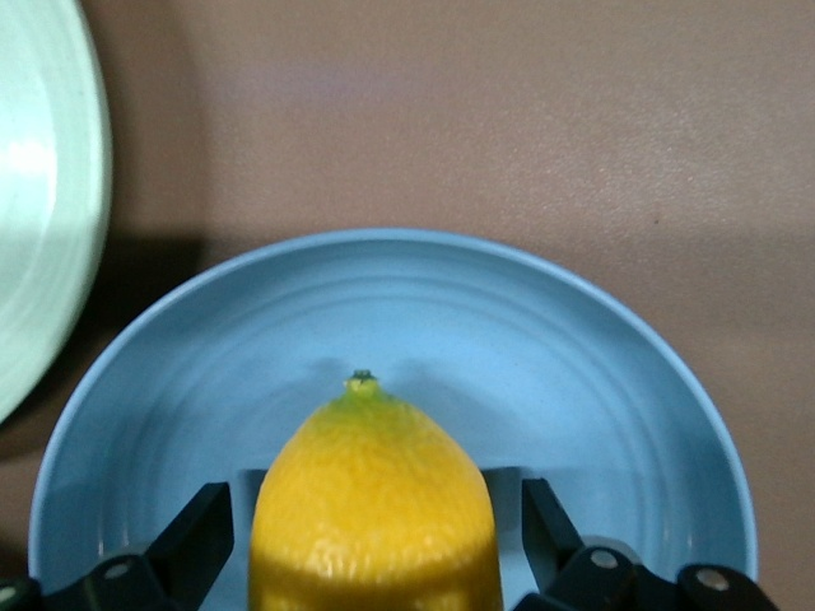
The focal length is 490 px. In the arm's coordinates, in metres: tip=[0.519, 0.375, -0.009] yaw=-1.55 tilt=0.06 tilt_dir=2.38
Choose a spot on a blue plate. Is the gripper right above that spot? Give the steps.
Blue plate: pixel (553, 385)
Where the gripper would land: (377, 486)
Offset right in the image: about 0.053 m
Offset up in the image: about 0.039 m
Image right, in the arm's axes = (cos(yaw), sin(yaw)) = (cos(-1.55), sin(-1.55)) = (0.021, -1.000)
Image up, in the arm's axes = (-sin(yaw), cos(yaw)) = (1.000, 0.021)
Move = offset right * image right + offset up * image up = 0.053 * (0.021, -1.000) + 0.039 * (1.000, 0.021) = (0.040, -0.052) m
Goal = tip + move = (0.519, 0.375) + (0.040, -0.052) = (0.559, 0.323) m
Distance to move = sqrt(0.040^2 + (-0.052)^2) = 0.066 m
Lined up (within 0.02 m)? 0.066 >= 0.02, so no
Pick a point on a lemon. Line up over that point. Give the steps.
Lemon: pixel (375, 518)
Where the gripper would land: (377, 486)
Offset right in the image: about 0.006 m
Offset up in the image: about 0.027 m, ignoring height (the point only appears below the landing spot because of the viewpoint)
Image right, in the arm's axes = (cos(yaw), sin(yaw)) = (cos(-1.55), sin(-1.55)) = (0.021, -1.000)
Image up, in the arm's axes = (-sin(yaw), cos(yaw)) = (1.000, 0.021)
Move = offset right * image right + offset up * image up = 0.006 * (0.021, -1.000) + 0.027 * (1.000, 0.021) = (0.027, -0.005) m
Goal = tip + move = (0.519, 0.375) + (0.027, -0.005) = (0.546, 0.370) m
Distance to move = sqrt(0.027^2 + (-0.005)^2) = 0.027 m
Lined up to begin with (within 0.02 m)? 0.027 >= 0.02, so no
